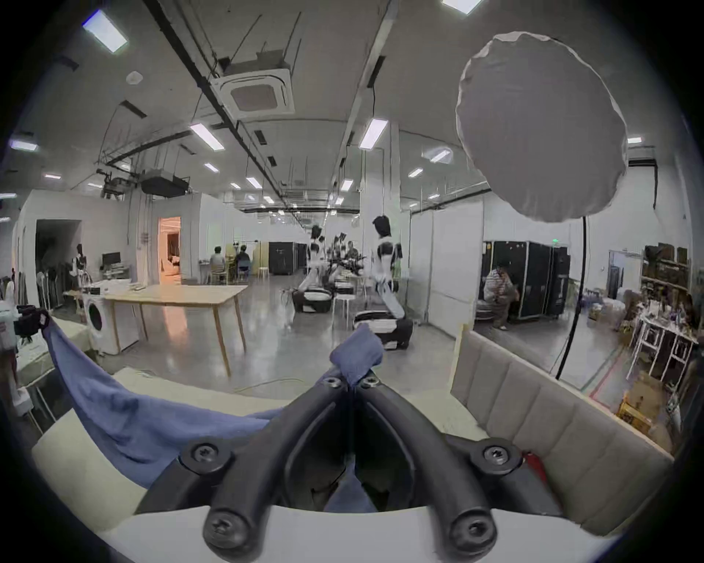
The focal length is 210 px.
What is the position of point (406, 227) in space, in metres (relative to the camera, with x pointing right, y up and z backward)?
(1.097, 1.103, -4.027)

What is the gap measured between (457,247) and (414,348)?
55.19 inches

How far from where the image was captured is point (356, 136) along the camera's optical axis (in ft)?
18.848

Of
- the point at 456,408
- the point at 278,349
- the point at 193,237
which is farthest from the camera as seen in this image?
the point at 193,237

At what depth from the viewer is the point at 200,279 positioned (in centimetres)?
561.6

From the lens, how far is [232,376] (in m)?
1.647

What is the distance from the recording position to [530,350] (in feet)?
6.692

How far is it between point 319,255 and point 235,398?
295.7 centimetres

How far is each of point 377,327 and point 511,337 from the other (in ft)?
7.274

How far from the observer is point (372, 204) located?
555.5cm

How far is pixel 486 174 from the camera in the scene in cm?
79.2

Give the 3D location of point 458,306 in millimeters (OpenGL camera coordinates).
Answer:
(1387, -318, -2490)

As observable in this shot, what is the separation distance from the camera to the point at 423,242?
3.294m

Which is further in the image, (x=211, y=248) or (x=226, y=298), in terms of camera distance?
(x=211, y=248)

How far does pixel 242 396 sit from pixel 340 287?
3706 mm

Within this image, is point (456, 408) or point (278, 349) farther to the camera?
point (278, 349)

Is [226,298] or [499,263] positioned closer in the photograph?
[226,298]

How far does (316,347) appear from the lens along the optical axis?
2.415 m

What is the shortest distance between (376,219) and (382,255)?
47.3cm

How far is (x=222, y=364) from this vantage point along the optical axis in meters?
1.825

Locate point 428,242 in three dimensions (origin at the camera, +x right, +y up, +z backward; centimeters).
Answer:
(122.2, 63.3, -315.6)

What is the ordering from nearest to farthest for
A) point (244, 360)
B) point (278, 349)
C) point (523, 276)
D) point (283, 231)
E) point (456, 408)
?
point (456, 408) < point (244, 360) < point (278, 349) < point (523, 276) < point (283, 231)

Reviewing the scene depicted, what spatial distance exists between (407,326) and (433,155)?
6.890 m
